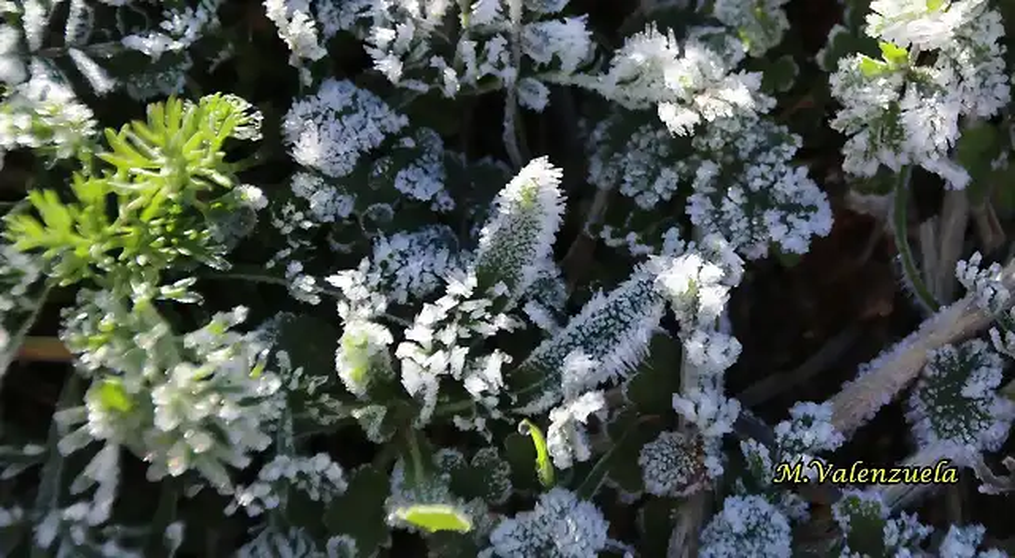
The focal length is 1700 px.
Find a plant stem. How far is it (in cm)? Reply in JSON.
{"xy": [286, 284], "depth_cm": 21.7}
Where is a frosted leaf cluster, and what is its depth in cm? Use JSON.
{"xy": [716, 179], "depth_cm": 22.4}
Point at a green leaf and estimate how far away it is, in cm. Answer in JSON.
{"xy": [435, 517], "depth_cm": 19.9}
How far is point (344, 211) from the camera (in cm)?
21.8
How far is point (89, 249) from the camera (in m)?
0.20
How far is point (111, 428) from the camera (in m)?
0.19
